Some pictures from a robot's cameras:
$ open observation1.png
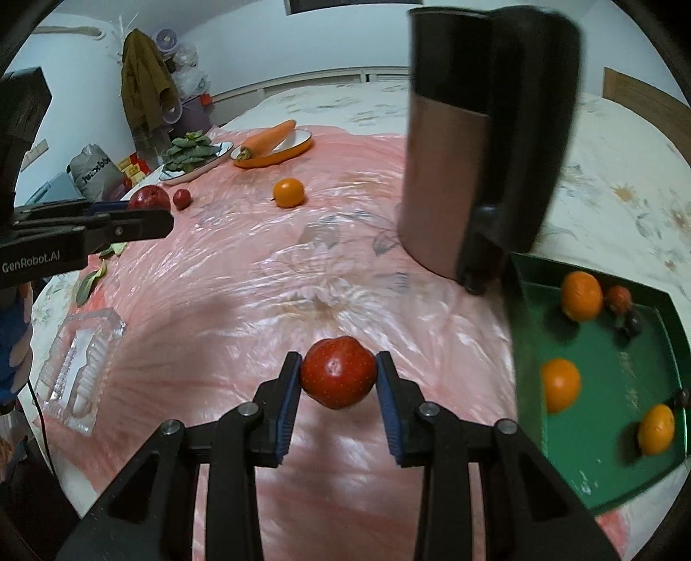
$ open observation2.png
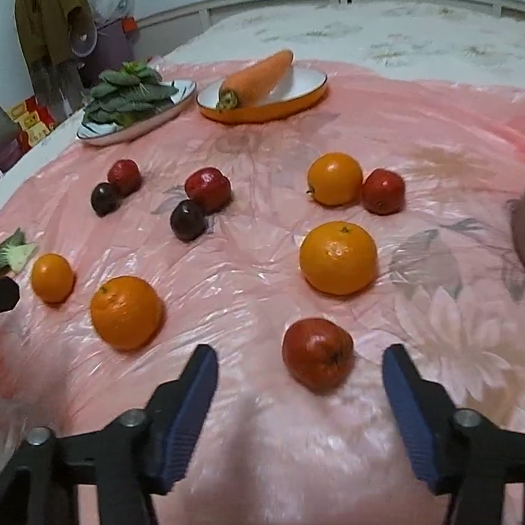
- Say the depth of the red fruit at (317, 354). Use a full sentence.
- The red fruit at (317, 354) is at a depth of 14 centimetres.
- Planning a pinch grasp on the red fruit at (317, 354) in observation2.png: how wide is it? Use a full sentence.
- The real width of the red fruit at (317, 354) in observation2.png is roughly 3 centimetres.
